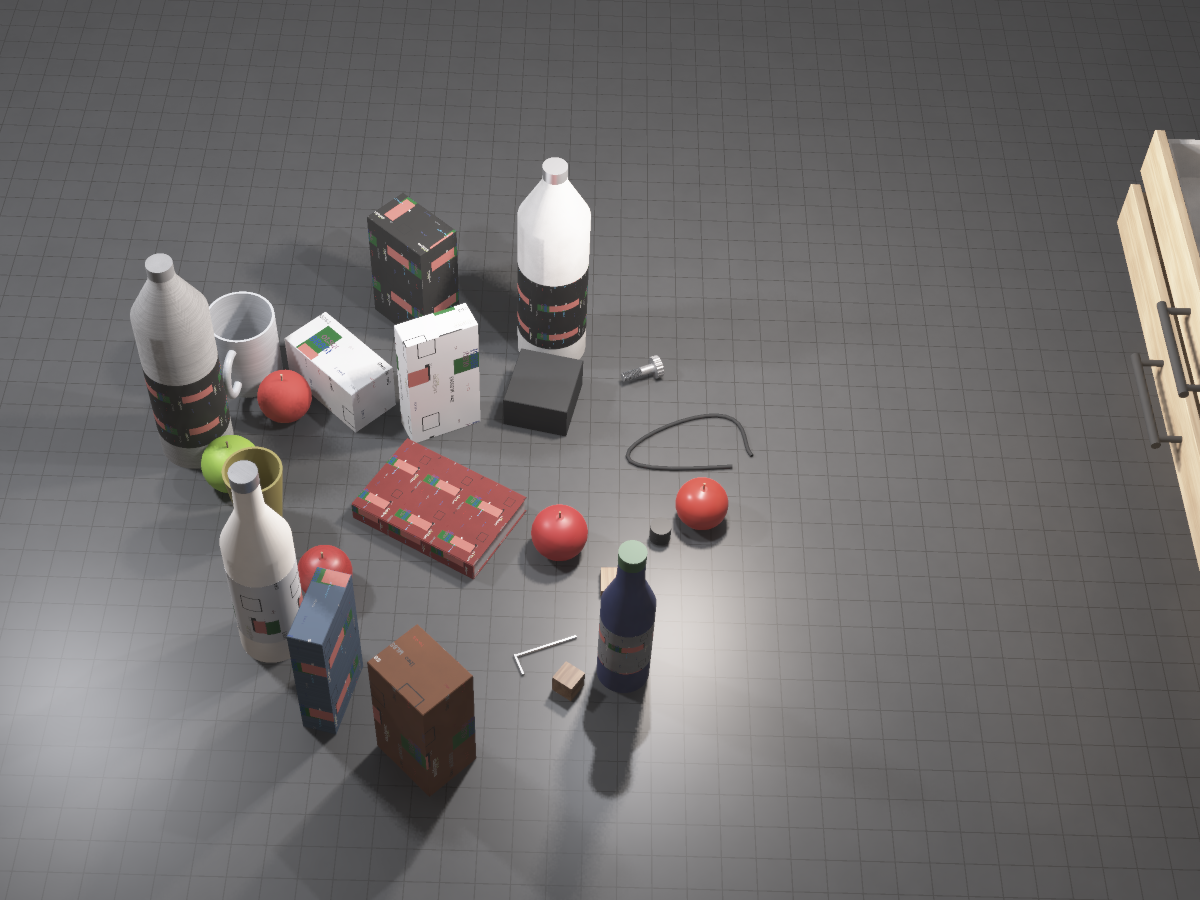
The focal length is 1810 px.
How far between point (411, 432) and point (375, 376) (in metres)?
0.08

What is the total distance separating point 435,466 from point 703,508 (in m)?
0.33

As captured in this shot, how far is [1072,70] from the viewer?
273.3cm

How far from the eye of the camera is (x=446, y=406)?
221.2 centimetres

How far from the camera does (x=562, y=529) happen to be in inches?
82.38

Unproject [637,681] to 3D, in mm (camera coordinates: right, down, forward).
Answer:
(42, 258, 2015)

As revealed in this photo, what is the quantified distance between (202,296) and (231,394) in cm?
19.5

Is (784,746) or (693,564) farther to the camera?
(693,564)

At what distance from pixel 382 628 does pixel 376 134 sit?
33.10 inches

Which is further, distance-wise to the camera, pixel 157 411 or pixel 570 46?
pixel 570 46

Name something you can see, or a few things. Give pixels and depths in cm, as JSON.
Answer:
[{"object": "box", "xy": [341, 371], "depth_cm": 221.2}]

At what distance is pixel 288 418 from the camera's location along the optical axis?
7.291ft

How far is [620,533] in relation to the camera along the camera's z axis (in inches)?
85.21

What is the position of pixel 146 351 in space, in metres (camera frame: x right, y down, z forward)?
(-0.513, -0.112, 2.046)

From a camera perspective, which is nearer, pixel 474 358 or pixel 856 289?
pixel 474 358

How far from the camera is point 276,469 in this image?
6.904 feet

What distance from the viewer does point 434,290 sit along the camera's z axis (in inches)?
89.56

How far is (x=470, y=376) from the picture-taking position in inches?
86.20
